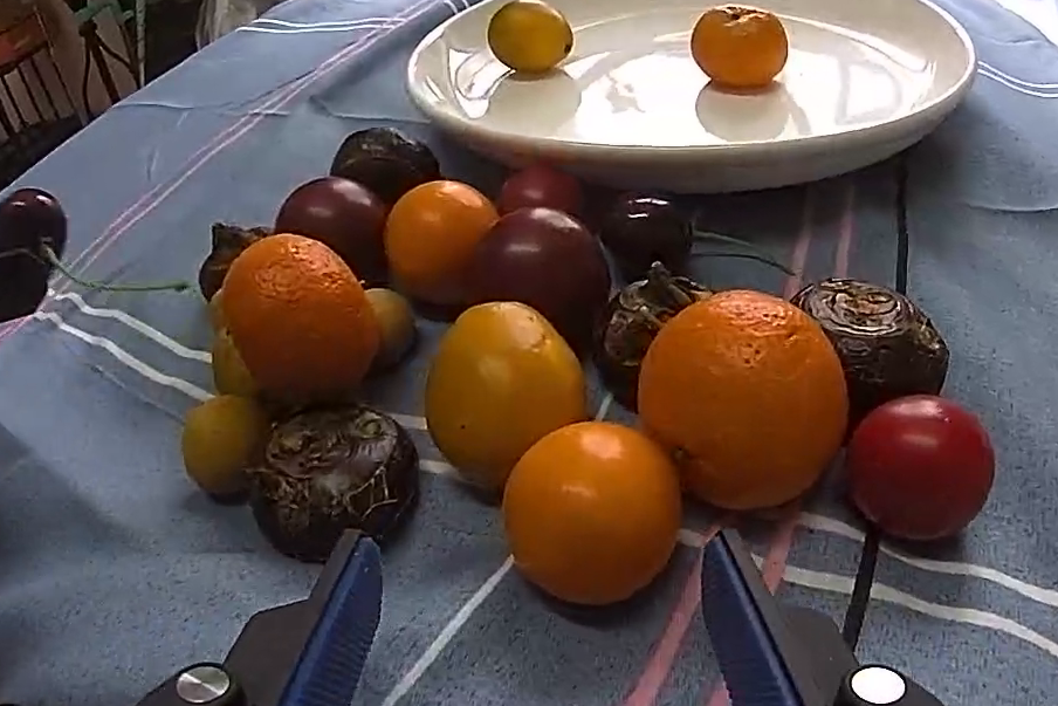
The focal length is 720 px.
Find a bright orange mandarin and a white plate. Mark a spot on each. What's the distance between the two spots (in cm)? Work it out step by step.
Bright orange mandarin: at (744, 382), depth ≈ 13.3 cm
White plate: at (880, 64), depth ≈ 28.9 cm
Difference across the image ≈ 18.5 cm
Depth difference = 28.9 − 13.3 = 15.6 cm
Straight-line distance = √(difference across the image² + depth difference²) = √(18.5² + 15.6²) = 24.2 cm
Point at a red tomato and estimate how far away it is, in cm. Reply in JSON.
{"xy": [920, 461], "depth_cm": 12.7}
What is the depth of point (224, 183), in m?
0.324
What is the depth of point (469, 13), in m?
0.352
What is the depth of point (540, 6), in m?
0.321
